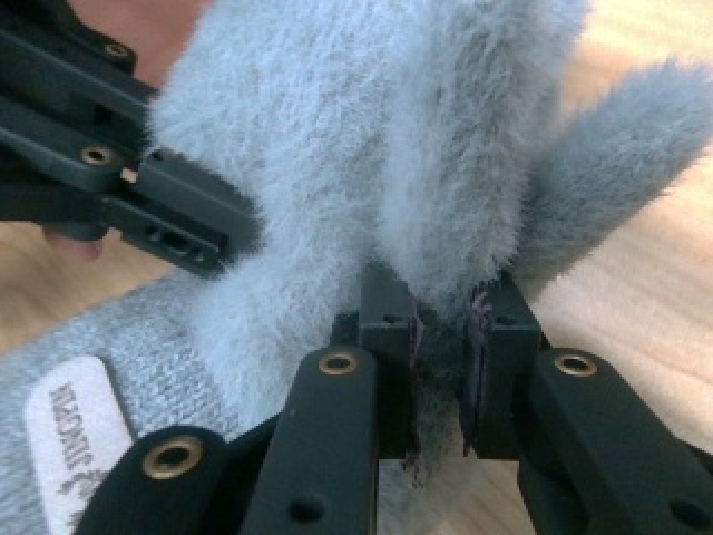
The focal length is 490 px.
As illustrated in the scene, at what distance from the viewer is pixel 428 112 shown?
0.258 feet

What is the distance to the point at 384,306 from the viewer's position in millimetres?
80

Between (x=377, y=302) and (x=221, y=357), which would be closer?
(x=377, y=302)

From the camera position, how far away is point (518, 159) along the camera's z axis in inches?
3.17

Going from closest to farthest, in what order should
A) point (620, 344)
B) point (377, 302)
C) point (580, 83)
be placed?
point (377, 302)
point (620, 344)
point (580, 83)

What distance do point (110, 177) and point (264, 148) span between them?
34 mm

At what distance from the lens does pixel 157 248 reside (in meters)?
0.100

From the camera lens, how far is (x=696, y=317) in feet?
0.423

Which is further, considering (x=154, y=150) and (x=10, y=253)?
(x=10, y=253)

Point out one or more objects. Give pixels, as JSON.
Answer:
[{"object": "label", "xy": [74, 440]}]

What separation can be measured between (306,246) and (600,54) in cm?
15.7

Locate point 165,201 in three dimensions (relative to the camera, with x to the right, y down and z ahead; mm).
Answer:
(-39, -13, 100)

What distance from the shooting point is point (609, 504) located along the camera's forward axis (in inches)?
1.78

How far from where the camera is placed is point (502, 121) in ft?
0.249

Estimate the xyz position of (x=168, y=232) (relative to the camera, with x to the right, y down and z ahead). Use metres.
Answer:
(-0.038, -0.007, 0.099)

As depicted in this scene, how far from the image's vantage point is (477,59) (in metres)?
0.073

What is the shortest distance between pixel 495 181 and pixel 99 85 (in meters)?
0.101
